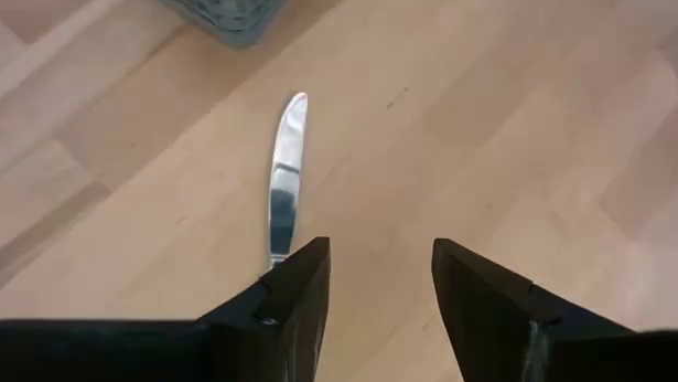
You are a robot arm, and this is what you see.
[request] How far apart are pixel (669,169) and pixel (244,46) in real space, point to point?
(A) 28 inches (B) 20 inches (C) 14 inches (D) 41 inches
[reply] C
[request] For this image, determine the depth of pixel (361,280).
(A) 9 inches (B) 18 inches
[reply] A
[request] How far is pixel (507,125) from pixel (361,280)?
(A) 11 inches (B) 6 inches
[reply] B
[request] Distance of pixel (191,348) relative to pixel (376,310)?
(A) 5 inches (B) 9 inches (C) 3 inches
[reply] B
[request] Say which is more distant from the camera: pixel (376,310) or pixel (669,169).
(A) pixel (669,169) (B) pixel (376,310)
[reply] A
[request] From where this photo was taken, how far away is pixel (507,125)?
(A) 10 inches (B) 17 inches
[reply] A
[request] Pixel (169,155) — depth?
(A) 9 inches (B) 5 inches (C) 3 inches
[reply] A
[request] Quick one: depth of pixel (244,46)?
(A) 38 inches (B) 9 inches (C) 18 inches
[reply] B
